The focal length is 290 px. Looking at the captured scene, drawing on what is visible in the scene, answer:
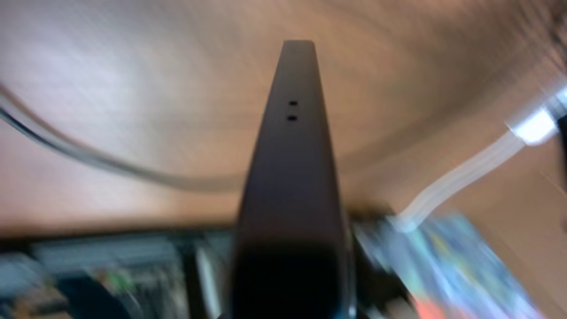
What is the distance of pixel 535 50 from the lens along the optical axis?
13.00 inches

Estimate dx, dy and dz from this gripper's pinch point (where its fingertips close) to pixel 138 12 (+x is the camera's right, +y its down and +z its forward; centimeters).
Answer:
(-8.6, -12.2, 7.5)

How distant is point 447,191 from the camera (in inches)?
24.13

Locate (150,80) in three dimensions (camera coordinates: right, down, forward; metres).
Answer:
(-0.096, -0.057, 0.205)

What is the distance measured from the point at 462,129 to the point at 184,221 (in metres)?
0.412

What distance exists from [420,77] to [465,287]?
2.657ft

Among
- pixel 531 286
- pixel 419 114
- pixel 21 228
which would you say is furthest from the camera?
pixel 531 286

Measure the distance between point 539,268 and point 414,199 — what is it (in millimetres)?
425

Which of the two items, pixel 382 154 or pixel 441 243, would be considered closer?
pixel 382 154

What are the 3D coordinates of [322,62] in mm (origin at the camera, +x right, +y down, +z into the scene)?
(32, -82, 243)

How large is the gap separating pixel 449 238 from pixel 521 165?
33.2 cm

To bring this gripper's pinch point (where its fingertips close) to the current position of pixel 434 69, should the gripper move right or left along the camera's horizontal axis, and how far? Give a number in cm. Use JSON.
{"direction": "right", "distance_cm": 15.8}

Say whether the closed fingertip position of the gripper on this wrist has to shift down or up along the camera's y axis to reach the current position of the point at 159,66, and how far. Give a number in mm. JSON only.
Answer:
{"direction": "up", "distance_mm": 99}

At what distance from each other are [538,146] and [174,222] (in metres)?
0.703

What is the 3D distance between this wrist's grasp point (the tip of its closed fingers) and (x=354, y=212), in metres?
0.449

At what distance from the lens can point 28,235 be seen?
27.1cm

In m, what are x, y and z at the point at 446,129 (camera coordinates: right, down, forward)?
(0.230, -0.043, 0.405)

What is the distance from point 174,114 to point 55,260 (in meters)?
0.230

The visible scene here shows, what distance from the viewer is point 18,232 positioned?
0.872ft

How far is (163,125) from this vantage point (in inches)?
9.41

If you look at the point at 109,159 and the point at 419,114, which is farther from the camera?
the point at 419,114

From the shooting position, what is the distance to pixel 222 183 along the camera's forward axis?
32.8 centimetres

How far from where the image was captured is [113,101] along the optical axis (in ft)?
0.682

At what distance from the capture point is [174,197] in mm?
317

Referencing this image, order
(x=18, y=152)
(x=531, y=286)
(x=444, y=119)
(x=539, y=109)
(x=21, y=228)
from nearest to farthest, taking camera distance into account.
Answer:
(x=18, y=152)
(x=21, y=228)
(x=444, y=119)
(x=539, y=109)
(x=531, y=286)

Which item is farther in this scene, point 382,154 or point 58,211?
point 382,154

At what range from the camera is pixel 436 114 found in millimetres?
365
